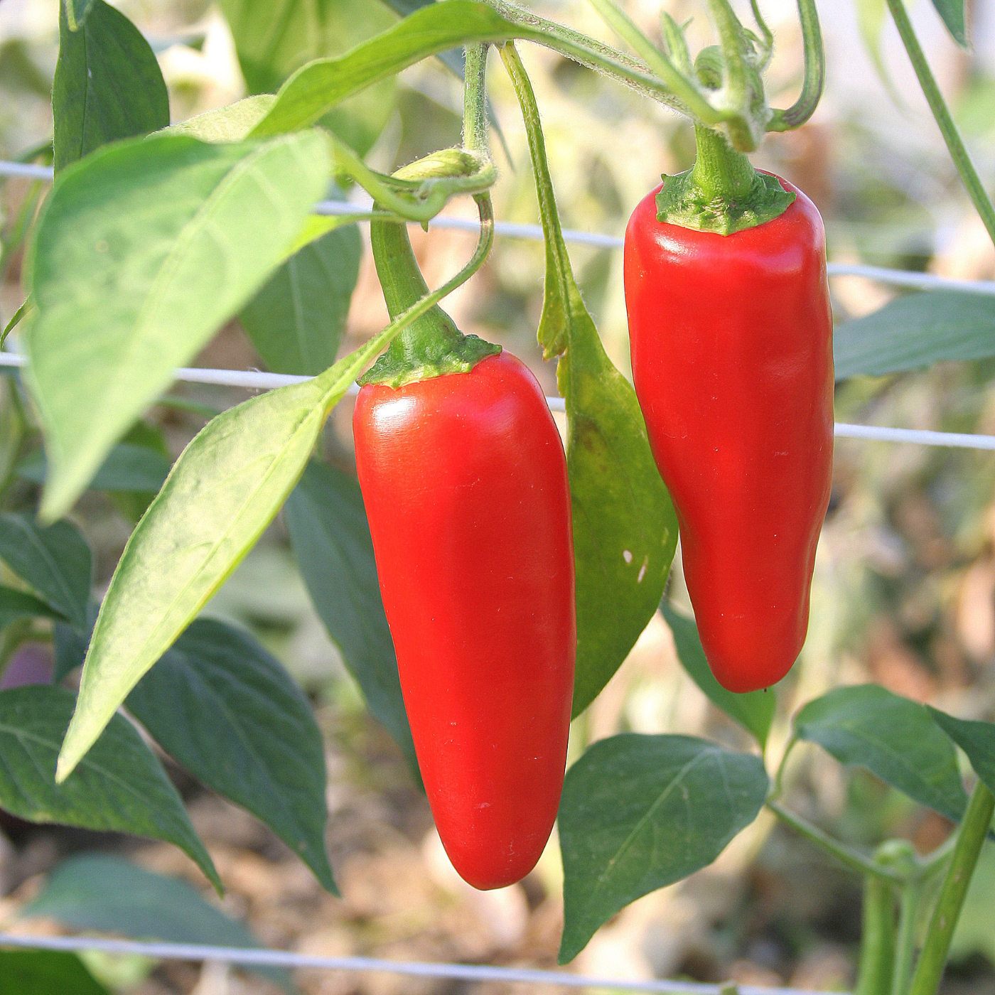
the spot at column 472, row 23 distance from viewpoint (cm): 18
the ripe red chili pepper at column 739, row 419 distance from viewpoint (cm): 22
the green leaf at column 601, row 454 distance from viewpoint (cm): 23
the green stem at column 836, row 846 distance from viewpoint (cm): 30
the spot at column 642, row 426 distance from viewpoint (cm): 23
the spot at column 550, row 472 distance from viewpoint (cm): 21
